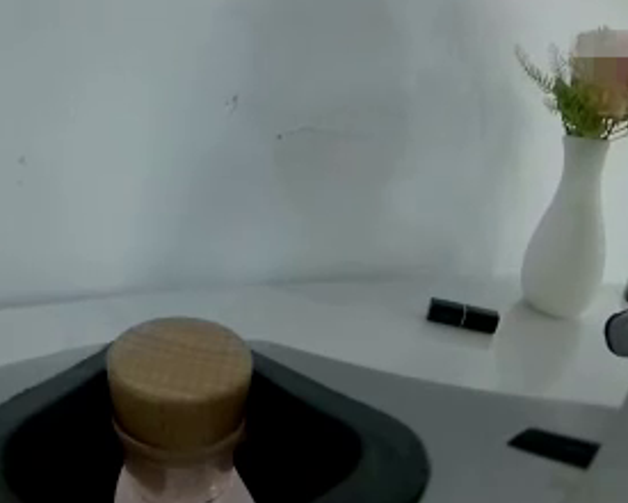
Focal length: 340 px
What's the camera depth reading for the spot at <389, 344>?
Options: 0.344 m | 0.214 m
Answer:
0.344 m
Which lies at the greater depth: the spot at <10, 243> or the spot at <384, 286>?
Options: the spot at <384, 286> | the spot at <10, 243>
Answer:
the spot at <384, 286>
The spot at <5, 149> — depth?
Options: 0.125 m | 0.247 m
Answer:
0.247 m
i need the depth for the spot at <291, 241>
Options: 0.246 m | 0.731 m | 0.424 m | 1.259 m
Answer:
0.424 m
Estimate the camera's range to the spot at <339, 211>.
Options: 1.678 m | 0.858 m | 0.438 m
Answer:
0.438 m
What's the depth of the spot at <327, 190> in this frame?
Options: 0.423 m | 0.706 m | 0.253 m | 1.178 m
Answer:
0.423 m
